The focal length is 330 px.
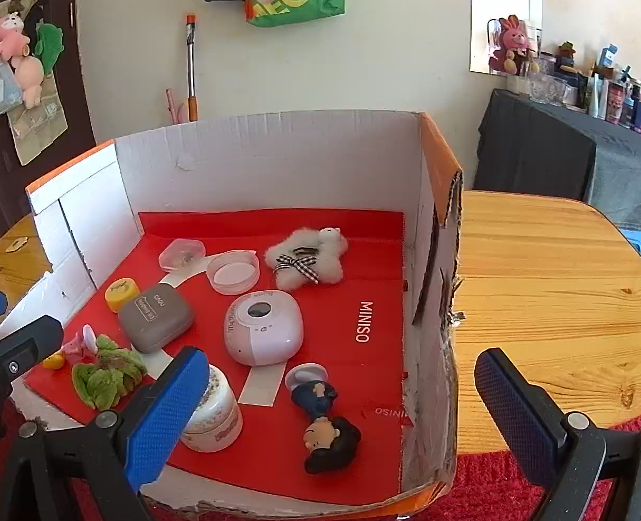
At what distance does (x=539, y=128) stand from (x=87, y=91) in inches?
73.56

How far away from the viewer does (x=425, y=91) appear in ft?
3.37

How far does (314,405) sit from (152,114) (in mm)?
1482

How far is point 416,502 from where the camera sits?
7.8 centimetres

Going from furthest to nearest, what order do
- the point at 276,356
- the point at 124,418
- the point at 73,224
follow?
the point at 73,224 > the point at 276,356 > the point at 124,418

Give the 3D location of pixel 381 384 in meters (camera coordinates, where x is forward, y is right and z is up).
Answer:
(0.155, 0.030, -0.063)

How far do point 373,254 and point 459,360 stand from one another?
10.4 centimetres

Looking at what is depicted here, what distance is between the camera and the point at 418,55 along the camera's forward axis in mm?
947

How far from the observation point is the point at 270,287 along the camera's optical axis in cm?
22.8

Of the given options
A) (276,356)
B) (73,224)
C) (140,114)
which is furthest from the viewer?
(140,114)

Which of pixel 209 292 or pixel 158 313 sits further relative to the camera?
pixel 209 292

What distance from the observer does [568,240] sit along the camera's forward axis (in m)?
0.26

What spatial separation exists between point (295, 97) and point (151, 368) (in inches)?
45.43

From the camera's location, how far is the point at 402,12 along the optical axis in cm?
85.9

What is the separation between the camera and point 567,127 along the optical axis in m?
0.52

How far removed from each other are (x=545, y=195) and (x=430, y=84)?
0.61 meters

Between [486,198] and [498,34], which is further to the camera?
[498,34]

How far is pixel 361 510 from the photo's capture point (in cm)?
6.9

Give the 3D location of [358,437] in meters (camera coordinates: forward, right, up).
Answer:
(0.119, 0.015, -0.073)

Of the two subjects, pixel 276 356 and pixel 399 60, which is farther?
pixel 399 60

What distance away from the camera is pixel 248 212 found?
267 mm

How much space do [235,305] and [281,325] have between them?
3.4 cm

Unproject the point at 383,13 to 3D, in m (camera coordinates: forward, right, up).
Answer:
(0.872, 0.202, 0.851)
